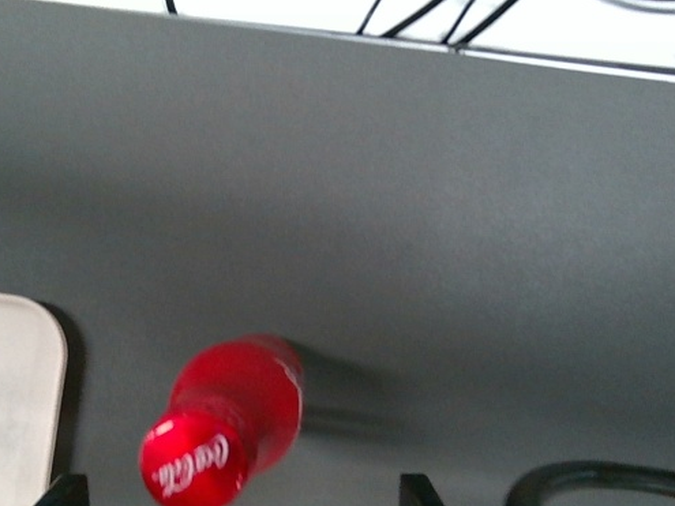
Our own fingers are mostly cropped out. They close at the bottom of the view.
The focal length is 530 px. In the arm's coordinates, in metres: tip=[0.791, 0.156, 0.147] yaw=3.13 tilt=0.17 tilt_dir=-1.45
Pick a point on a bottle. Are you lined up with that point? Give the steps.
Bottle: pixel (229, 422)
Going straight down, the gripper lands at: (238, 483)
Offset right in the picture ≈ 0.001 m
Offset up in the picture ≈ 0.022 m
Picture right, in the arm's axes = (cos(yaw), sin(yaw)) = (cos(3.13), sin(3.13)) = (-1.000, 0.012)
Picture up, in the arm's axes = (-sin(yaw), cos(yaw)) = (-0.012, -1.000)
Move = offset right × picture right + offset up × picture up = 0.001 × (-1.000, 0.012) + 0.022 × (-0.012, -1.000) = (-0.001, -0.022) m
Target = tip + move = (0.791, 0.156) + (-0.001, -0.022) = (0.790, 0.134) m
Length of the move = √((-0.001)² + (-0.022)²) = 0.022 m
Lined up (within 0.02 m)? 0.022 ≥ 0.02, so no
